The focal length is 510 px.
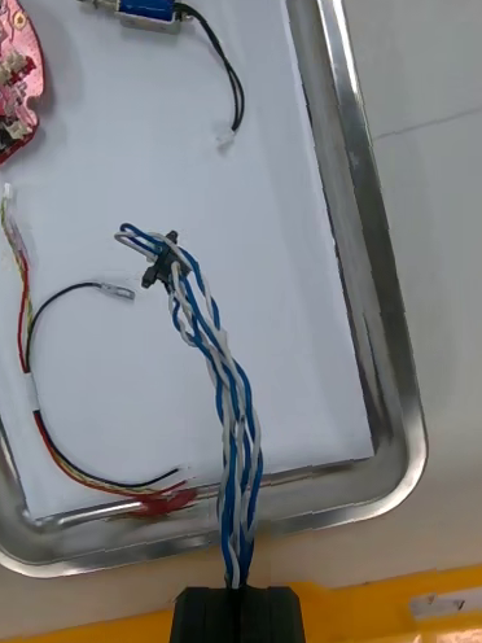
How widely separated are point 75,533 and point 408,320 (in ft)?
0.75

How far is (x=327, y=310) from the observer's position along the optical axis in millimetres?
281

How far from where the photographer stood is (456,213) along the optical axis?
0.892 ft

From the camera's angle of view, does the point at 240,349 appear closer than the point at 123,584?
Yes

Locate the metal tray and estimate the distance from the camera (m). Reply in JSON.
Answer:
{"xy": [384, 329], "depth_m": 0.255}

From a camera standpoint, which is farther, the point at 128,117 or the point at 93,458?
the point at 93,458

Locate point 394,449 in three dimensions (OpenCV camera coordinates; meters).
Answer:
(0.083, 0.069, 0.274)

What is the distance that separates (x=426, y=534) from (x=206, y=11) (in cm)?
31.2

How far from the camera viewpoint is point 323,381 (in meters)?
0.29

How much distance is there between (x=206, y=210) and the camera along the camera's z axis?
0.908 ft

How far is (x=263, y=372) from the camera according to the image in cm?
28.7

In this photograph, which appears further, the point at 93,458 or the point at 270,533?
the point at 93,458

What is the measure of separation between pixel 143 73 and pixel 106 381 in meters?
0.17

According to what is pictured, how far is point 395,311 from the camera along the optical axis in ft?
0.83

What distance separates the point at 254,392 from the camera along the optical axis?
290 millimetres

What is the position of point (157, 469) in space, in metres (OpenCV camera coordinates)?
(-0.050, 0.088, 0.299)

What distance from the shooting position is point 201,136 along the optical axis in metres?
0.27

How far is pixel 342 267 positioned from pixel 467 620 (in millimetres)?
185
